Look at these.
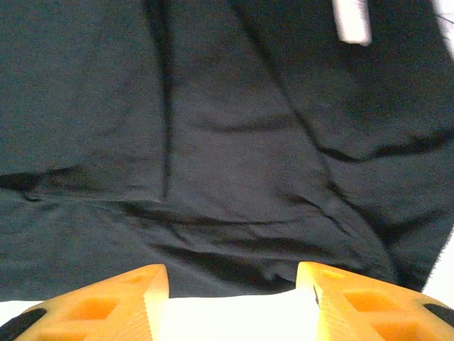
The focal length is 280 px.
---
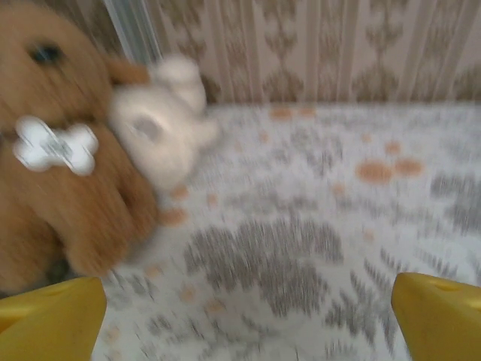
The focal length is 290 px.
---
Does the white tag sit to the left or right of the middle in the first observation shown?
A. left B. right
B
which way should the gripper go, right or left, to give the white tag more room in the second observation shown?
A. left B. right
B
